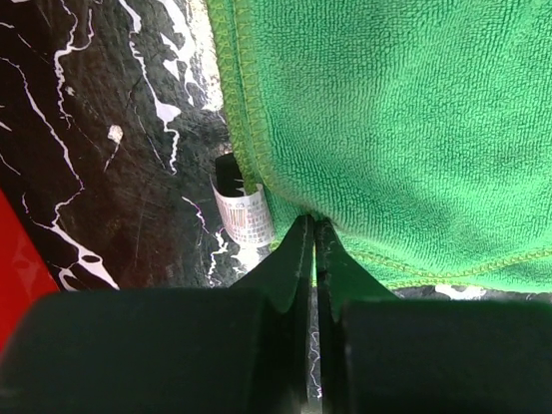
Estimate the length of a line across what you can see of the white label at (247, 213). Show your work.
True size ~ 1.8 cm
Endpoints: (222, 221), (268, 208)
Size in pixels = sqrt((268 - 222)**2 + (221 - 208)**2) = 48 px
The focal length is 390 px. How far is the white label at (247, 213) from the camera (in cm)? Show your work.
Distance from the camera = focal length * true size / size in pixels = 390 * 1.8 / 48 = 14.6 cm
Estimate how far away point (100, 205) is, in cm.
15.0
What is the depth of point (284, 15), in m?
0.11
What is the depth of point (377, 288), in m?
0.08
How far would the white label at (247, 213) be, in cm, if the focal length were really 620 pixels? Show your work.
Distance from the camera = focal length * true size / size in pixels = 620 * 1.8 / 48 = 23.2 cm
